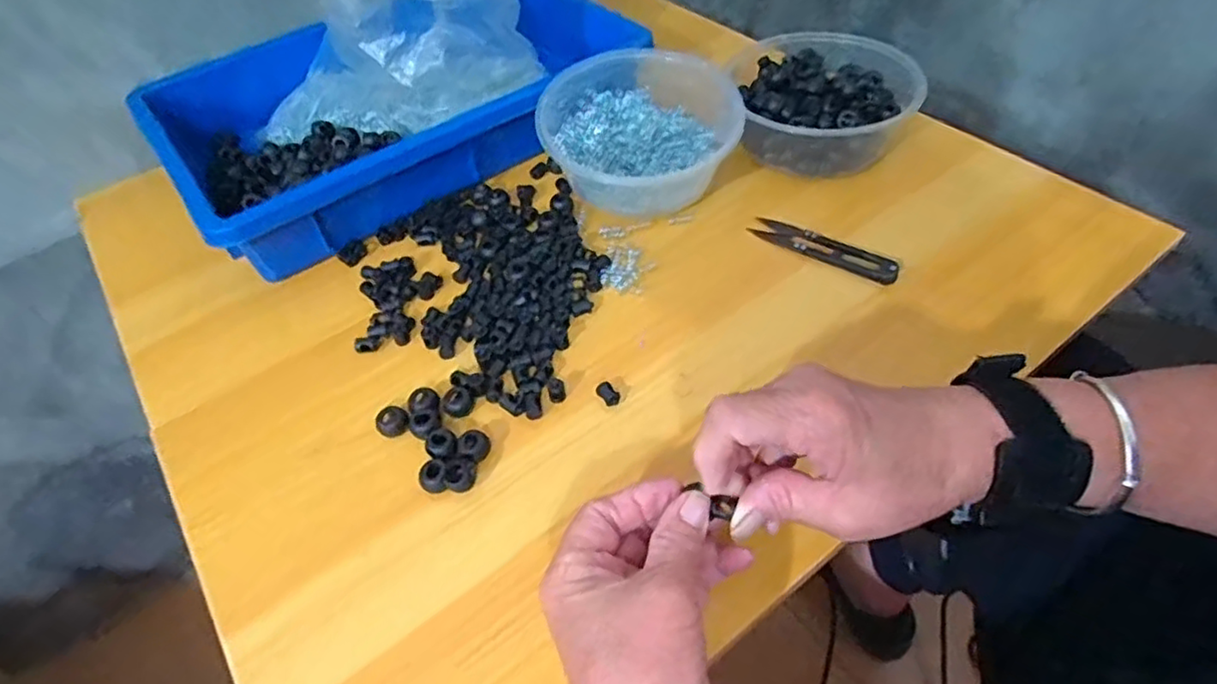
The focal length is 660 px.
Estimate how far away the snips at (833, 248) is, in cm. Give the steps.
Endpoints: (748, 228), (897, 279)
Physical span: about 10.6 cm
Span in the image = sqrt((897 - 748)^2 + (279 - 228)^2) = 157 px
Depth = focal length * physical span / span in the image = 660 * 10.6 / 157 = 44.6 cm
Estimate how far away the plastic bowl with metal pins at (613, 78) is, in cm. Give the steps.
Endpoints: (535, 130), (744, 130)
Physical span: about 15.4 cm
Span in the image = 744 - 535 = 209 px
Depth = focal length * physical span / span in the image = 660 * 15.4 / 209 = 48.6 cm
